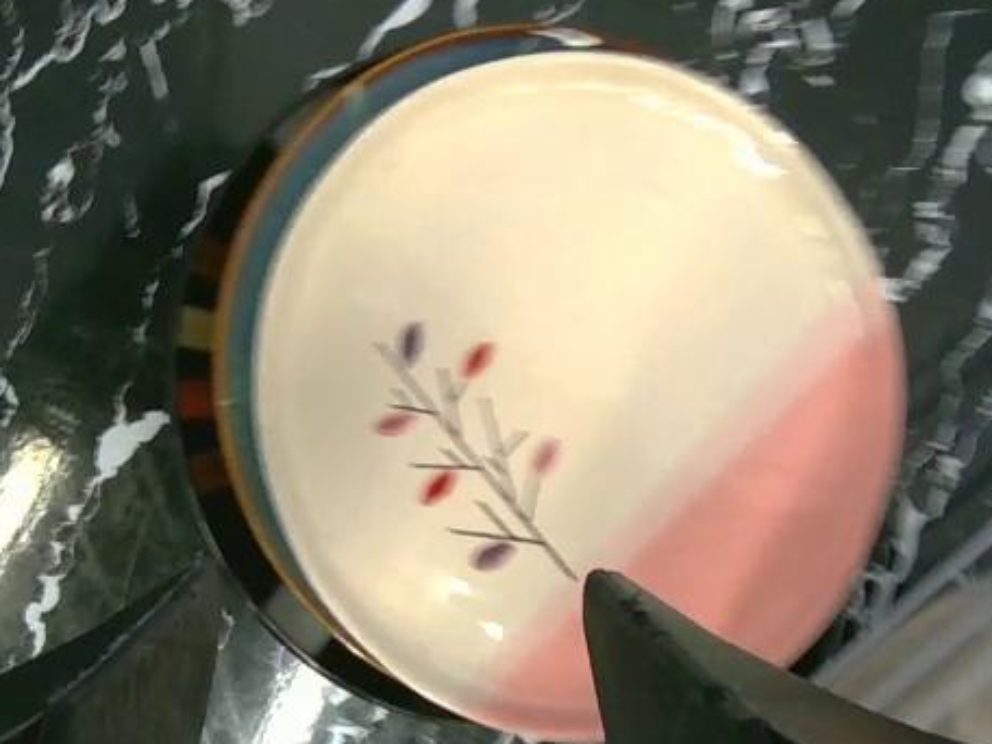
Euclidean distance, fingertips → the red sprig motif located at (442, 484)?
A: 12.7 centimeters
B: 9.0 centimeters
B: 9.0 centimeters
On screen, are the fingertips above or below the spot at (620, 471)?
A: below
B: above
A: below
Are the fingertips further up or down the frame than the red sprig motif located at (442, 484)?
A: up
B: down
B: down
